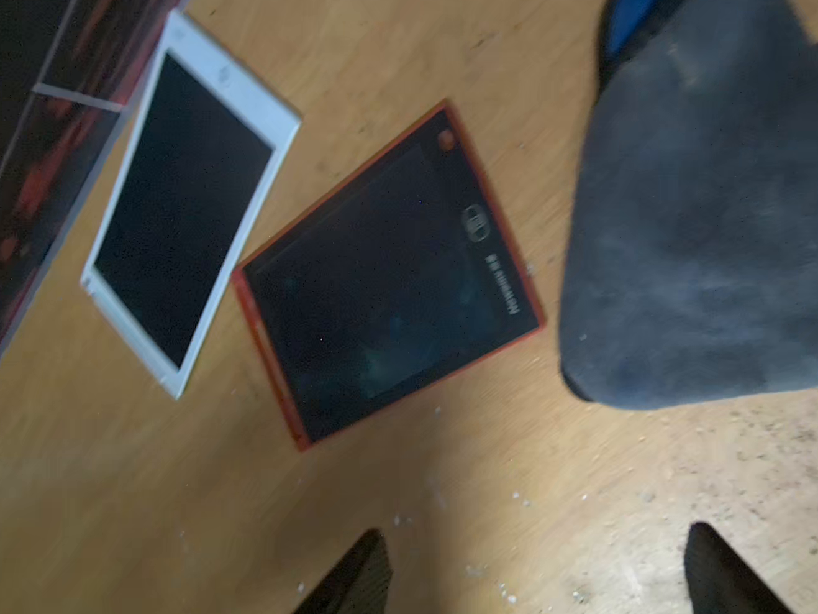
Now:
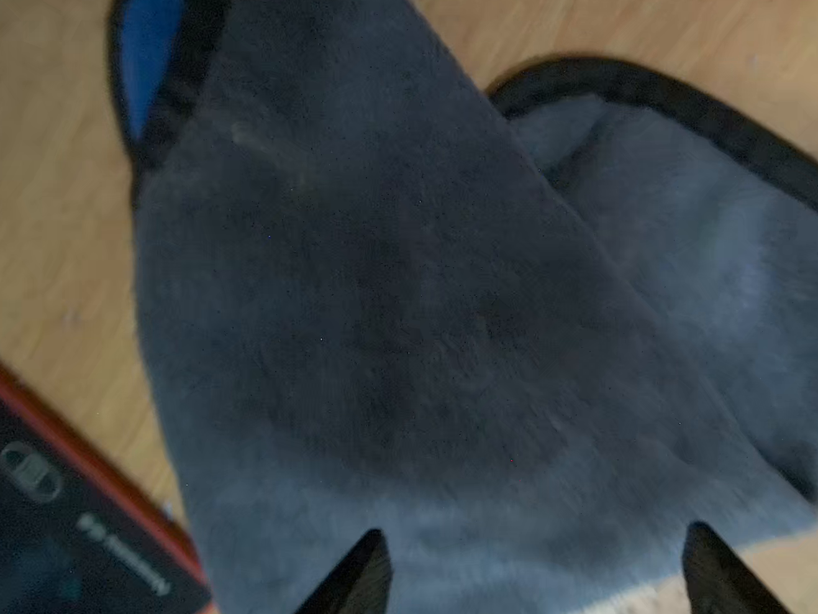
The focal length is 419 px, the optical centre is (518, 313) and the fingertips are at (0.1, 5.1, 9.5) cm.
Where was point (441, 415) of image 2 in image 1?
[739, 224]
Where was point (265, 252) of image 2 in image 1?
[662, 116]
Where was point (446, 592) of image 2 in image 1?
[706, 335]
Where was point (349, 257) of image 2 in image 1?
[701, 129]
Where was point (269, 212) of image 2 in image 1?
[671, 95]
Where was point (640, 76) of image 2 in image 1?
out of view
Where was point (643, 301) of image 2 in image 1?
out of view
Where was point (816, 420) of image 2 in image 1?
out of view
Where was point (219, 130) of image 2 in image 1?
[664, 46]
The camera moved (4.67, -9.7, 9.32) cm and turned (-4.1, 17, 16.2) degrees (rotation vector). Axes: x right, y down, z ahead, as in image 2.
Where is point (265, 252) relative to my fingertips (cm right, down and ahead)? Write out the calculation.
Match in image 1: (662, 116)
Lens distortion: small
Without the rotation = (662, 116) rotated by (4.1, -17, -16.2) degrees = (473, 71)
Shift in x = 473 - 265 = 208 px
Pixels from centre = 473 - 518 = -45 px
Depth = (focal length · move right - pixels from centre · move ahead) / shift = (419 · 4.67 - (-45) · 9.32) / 208 = (1956.73 - (-419.4)) / 208 = 2376.13 / 208 = 11.4 cm
Right of the camera ≈ -6.9 cm
Down from the camera ≈ -1.5 cm
From the fingertips = (right, down, depth) - fingertips = (-6.9, -1.5, 11.4) - (0.1, 5.1, 9.5) = (-7.0, -6.6, 1.9) cm
Would closing now pinch that exact spot? no
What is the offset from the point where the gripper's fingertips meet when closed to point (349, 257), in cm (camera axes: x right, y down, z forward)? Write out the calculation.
Match in image 1: (701, 129)
Lens distortion: small, but non-square pixels can throw off triangulation
Estimated depth ≈ 11.9 cm
Right of the camera = (x - centre x) · depth / focal length = (349 - 518) · 11.9 / 419 = -4.8 cm
Down from the camera = (y - centre y) · depth / focal length = (257 - 313) · 11.9 / 419 = -1.6 cm
From the fingertips = (right, down, depth) - fingertips = (-4.8, -1.6, 11.9) - (0.1, 5.1, 9.5) = (-4.9, -6.7, 2.4) cm
Would closing now pinch that exact spot? no
